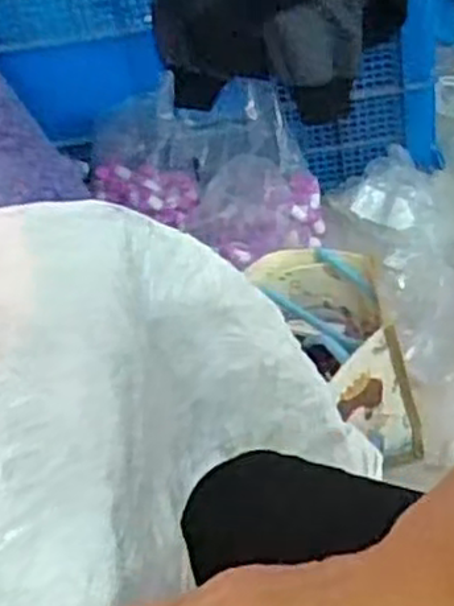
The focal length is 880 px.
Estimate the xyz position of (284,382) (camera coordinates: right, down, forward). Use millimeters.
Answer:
(48, 64, 733)

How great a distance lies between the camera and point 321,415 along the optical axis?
0.77m

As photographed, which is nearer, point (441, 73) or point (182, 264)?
point (182, 264)

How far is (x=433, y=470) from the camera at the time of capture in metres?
1.02

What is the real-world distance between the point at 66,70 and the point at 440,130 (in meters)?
0.59

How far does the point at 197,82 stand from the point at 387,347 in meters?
0.49

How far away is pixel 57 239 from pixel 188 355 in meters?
0.14

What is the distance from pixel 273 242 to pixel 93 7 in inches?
15.73

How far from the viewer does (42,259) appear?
1.877ft

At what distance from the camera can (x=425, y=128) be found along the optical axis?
1316 millimetres

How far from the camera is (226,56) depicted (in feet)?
3.77

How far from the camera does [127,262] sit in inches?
23.57

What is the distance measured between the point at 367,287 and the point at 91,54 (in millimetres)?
497

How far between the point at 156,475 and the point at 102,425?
0.07 m

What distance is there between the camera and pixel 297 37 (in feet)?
3.71

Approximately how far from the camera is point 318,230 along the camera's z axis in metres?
1.27

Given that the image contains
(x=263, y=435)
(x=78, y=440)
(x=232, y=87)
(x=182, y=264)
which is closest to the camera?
(x=78, y=440)

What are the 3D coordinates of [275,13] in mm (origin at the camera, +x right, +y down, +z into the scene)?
(61, -369, 1096)

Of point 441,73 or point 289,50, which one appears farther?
point 441,73

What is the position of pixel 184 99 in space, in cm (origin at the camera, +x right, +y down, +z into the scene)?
(-5.9, -28.3, 121.4)

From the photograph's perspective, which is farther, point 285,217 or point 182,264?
point 285,217

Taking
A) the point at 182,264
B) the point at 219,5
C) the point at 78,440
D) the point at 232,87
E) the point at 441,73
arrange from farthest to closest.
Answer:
1. the point at 441,73
2. the point at 232,87
3. the point at 219,5
4. the point at 182,264
5. the point at 78,440

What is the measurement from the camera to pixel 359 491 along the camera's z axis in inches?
21.80
